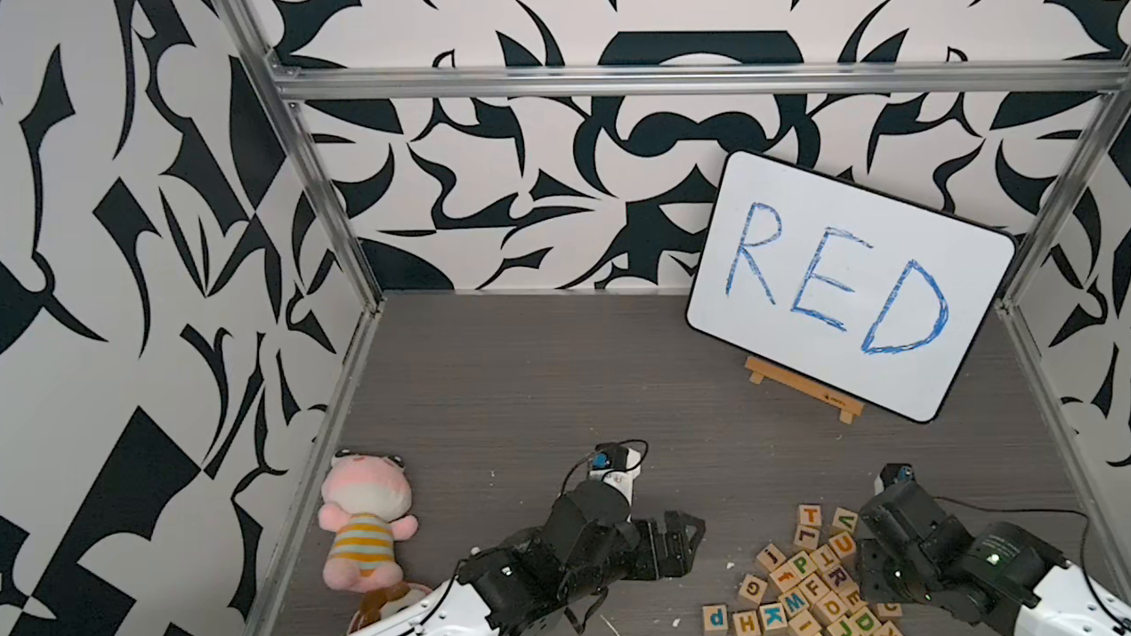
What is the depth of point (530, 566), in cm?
62.7
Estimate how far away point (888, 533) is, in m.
0.632
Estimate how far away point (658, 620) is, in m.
0.867
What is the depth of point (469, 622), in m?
0.541
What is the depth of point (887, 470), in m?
0.750
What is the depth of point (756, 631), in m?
0.830
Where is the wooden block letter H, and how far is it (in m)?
(746, 623), 0.834 m
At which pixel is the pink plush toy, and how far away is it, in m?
(368, 497), 0.893 m
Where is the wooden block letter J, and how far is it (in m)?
(844, 631), 0.831 m
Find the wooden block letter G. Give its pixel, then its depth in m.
(751, 591), 0.859 m
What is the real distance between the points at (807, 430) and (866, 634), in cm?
31.6
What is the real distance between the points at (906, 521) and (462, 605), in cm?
39.5
